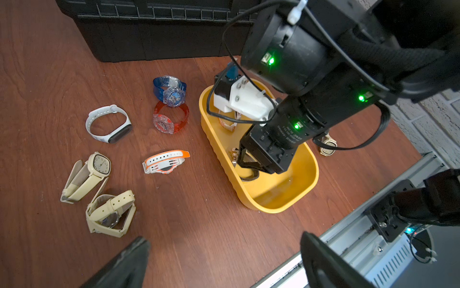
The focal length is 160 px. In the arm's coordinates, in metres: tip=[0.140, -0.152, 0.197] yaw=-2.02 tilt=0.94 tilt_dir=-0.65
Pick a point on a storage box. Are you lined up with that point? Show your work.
Storage box: pixel (216, 149)
Going straight down, the gripper lands at: (197, 231)
Offset right in the image ≈ 0.022 m
Offset up in the image ≈ 0.124 m
Image right, in the arm's axes = (cos(yaw), sin(yaw)) = (cos(-2.02), sin(-2.02)) = (-0.434, -0.901)
Image up, in the arm's axes = (-sin(yaw), cos(yaw)) = (0.901, -0.434)
Move = offset right * image right + offset up * image up = 0.022 * (-0.434, -0.901) + 0.124 * (0.901, -0.434) = (0.102, -0.074) m
Goal = tip + move = (0.140, -0.152) + (0.102, -0.074) = (0.242, -0.226) m
Length of the move = sqrt(0.102^2 + (-0.074)^2) = 0.126 m
Lined up (within 0.02 m)? 0.126 >= 0.02, so no
